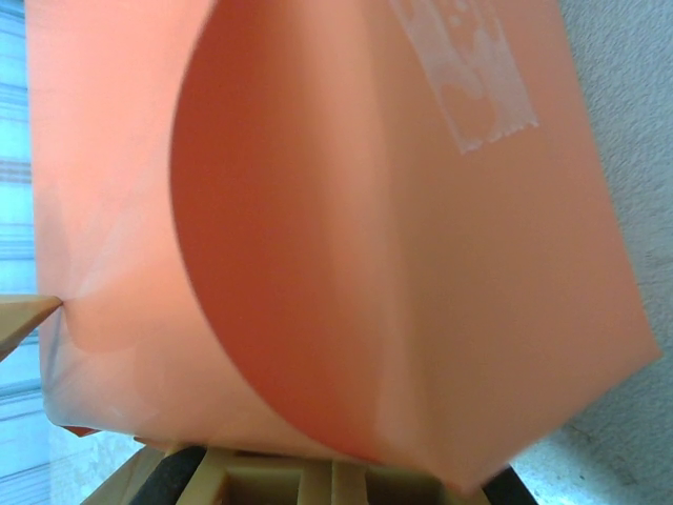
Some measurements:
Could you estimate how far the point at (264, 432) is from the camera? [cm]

5.8 cm

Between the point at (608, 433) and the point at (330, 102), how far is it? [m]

0.084 m

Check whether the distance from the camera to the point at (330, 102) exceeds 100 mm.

no

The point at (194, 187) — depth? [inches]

2.3 in

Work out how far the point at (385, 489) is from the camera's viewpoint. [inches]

2.4 in

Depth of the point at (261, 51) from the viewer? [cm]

5.6 cm

